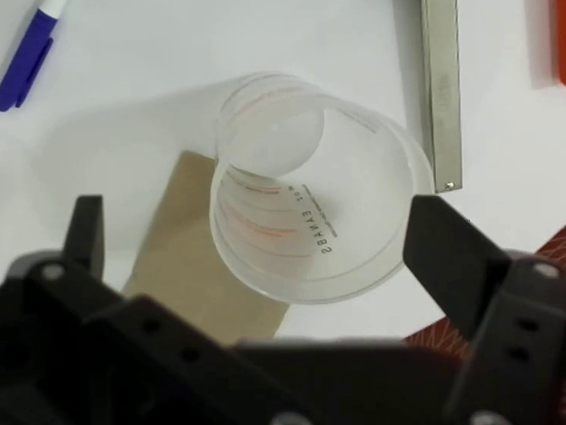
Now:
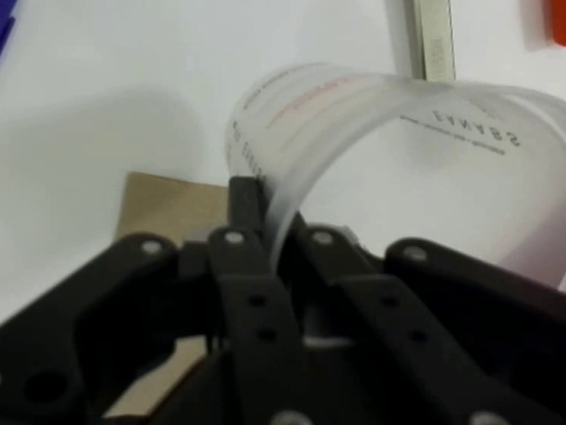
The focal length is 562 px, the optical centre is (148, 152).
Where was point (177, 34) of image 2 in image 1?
[199, 59]
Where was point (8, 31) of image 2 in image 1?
[47, 50]
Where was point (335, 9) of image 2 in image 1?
[348, 43]
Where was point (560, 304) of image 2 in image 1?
on the gripper
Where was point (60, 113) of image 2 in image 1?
[89, 125]
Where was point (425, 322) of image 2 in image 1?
on the gripper
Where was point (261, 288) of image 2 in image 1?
on the gripper
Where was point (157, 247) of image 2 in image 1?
on the gripper
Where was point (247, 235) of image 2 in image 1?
on the gripper
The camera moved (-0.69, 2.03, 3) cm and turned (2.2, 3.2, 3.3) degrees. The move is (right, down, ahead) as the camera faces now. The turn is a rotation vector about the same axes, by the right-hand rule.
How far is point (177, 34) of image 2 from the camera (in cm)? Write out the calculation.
Match in image 1: (199, 59)
Lens distortion: small
Without the rotation = (199, 59) rotated by (-2.2, -3.2, -3.3) degrees = (163, 79)
Parallax in y = 79 - 34 = 45 px
Pixels from centre = 79 - 152 = -73 px
Depth = (focal length * move down - pixels from centre * move ahead) / parallax = (562 * 2.03 - (-73) * 3) / 45 = (1140.86 - (-219)) / 45 = 1359.86 / 45 = 30.2 cm
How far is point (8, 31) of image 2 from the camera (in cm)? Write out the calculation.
Match in image 1: (47, 50)
Lens distortion: small
Without the rotation = (47, 50) rotated by (-2.2, -3.2, -3.3) degrees = (10, 78)
Parallax in y = 78 - 31 = 47 px
Pixels from centre = 78 - 152 = -74 px
Depth = (focal length * move down - pixels from centre * move ahead) / parallax = (562 * 2.03 - (-74) * 3) / 47 = (1140.86 - (-222)) / 47 = 1362.86 / 47 = 29.0 cm
